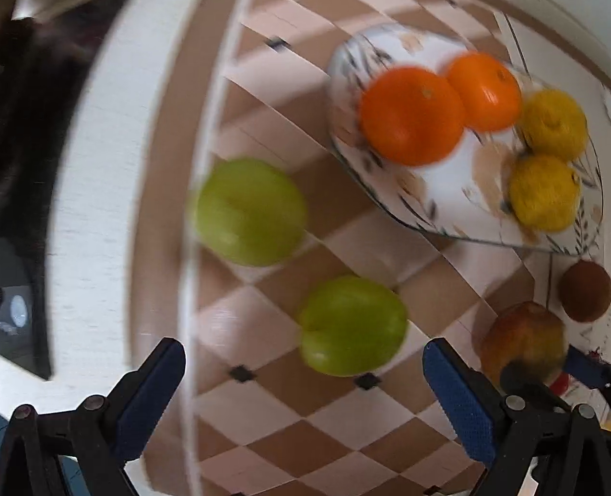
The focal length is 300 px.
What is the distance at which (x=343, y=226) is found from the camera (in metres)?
0.18

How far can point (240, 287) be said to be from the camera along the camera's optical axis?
6.91 inches

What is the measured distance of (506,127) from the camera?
15.4 centimetres

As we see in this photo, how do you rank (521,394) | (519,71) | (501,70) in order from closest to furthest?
(521,394)
(501,70)
(519,71)

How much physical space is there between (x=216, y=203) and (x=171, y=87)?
12.7cm

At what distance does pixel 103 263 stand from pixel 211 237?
0.10 meters

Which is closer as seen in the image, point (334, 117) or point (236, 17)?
point (334, 117)

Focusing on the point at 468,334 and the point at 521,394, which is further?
the point at 468,334

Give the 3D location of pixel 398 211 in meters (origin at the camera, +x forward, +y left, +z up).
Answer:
(0.157, -0.051, 0.020)

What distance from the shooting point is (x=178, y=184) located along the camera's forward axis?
176 millimetres

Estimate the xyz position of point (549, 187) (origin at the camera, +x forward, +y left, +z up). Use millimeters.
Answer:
(133, -151, 39)

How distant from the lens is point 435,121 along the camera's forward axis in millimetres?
131

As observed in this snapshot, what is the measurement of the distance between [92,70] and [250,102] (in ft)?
0.54

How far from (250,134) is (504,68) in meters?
0.18

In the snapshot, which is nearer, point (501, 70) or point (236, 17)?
point (501, 70)

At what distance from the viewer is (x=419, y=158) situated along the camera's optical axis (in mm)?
145

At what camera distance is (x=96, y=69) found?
175 millimetres

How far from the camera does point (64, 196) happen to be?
0.559 feet

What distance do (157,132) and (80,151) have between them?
0.239 ft

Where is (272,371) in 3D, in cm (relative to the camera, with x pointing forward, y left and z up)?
(17.4, 2.1, -7.8)

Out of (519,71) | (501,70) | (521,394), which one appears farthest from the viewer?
(519,71)

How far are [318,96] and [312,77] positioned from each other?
0.02 m

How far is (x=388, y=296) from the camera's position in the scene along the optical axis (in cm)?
14.4
